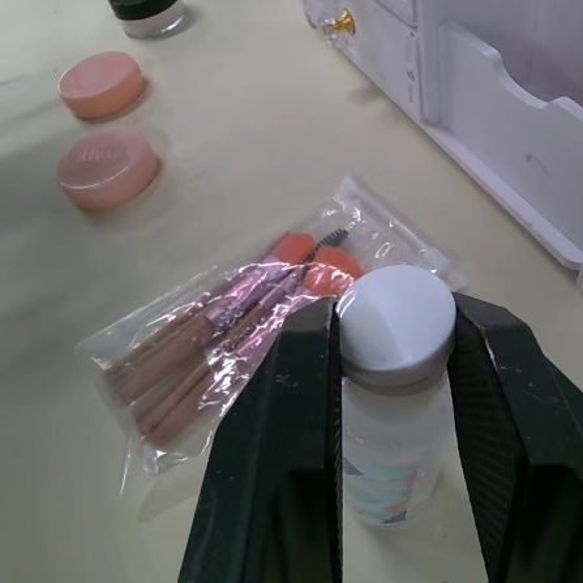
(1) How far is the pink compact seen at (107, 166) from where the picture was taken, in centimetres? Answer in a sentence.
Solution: The camera sees the pink compact seen at (107, 166) at a depth of 27 centimetres.
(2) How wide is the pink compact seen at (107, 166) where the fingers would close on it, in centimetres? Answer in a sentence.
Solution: The true width of the pink compact seen at (107, 166) is 5 centimetres.
